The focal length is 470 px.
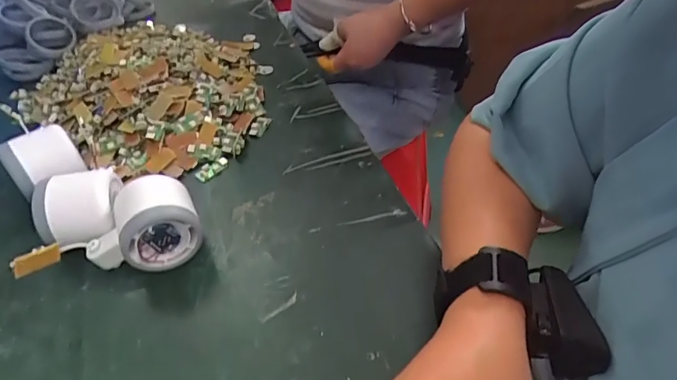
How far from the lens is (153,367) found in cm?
31.0

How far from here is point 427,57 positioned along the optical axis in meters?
0.80

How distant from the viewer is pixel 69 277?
36.8 cm

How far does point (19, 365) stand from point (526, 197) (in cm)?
36.8

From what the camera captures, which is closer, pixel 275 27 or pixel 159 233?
pixel 159 233

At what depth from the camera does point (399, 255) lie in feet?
1.20

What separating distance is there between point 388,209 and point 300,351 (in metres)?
0.14

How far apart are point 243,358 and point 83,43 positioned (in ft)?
1.58

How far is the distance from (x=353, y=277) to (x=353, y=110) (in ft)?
1.50

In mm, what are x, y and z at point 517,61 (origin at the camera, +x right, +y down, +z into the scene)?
(136, -98, 359)

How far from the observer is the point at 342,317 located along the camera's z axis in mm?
335

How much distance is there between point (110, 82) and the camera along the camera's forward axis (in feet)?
1.61

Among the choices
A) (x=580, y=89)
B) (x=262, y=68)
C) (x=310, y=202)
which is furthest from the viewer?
(x=262, y=68)

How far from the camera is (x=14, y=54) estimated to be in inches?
23.40

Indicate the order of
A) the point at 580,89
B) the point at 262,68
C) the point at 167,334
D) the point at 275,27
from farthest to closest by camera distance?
the point at 275,27, the point at 262,68, the point at 167,334, the point at 580,89

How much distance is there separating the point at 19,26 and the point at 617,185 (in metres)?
0.69

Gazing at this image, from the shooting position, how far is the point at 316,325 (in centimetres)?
33.2

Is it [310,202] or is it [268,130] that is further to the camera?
[268,130]

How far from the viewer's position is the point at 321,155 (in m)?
0.46

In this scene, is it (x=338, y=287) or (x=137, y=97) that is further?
(x=137, y=97)

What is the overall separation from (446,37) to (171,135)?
1.689 ft

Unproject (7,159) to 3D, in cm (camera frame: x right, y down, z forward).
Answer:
(-27.7, -2.5, 39.5)

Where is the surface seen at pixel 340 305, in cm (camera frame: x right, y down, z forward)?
(0.1, 8.3, 34.2)
